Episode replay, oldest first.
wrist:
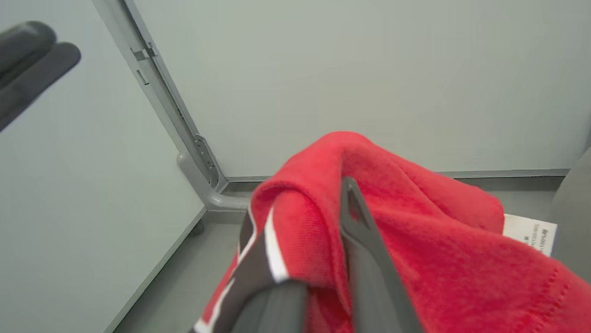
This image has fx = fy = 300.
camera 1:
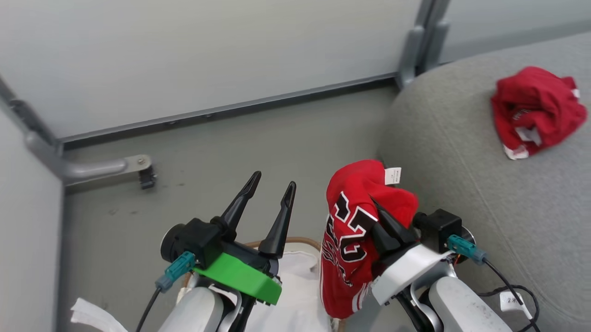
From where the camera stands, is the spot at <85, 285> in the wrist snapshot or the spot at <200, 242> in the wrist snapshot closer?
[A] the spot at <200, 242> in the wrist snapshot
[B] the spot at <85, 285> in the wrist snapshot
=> [B]
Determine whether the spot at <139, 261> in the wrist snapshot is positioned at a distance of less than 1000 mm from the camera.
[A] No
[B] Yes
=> [B]
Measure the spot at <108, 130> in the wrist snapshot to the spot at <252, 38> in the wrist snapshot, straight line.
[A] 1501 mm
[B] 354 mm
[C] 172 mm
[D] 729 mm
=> [B]
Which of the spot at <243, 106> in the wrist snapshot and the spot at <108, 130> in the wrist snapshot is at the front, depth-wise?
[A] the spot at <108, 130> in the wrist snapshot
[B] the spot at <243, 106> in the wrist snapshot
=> [A]
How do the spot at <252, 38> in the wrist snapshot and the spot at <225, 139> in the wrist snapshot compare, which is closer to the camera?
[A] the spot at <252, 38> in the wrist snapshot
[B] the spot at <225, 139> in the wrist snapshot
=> [A]
